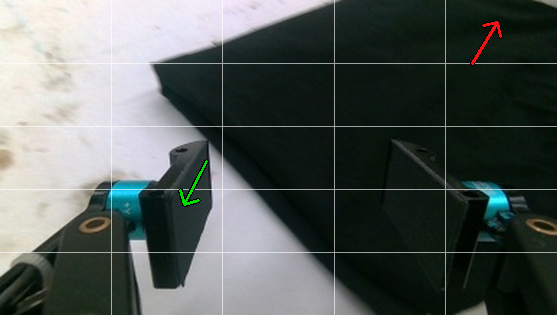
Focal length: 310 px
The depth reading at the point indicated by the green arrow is 3.3 inches.
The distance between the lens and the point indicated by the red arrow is 11.1 inches.
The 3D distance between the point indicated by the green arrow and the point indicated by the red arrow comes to 12.8 inches.
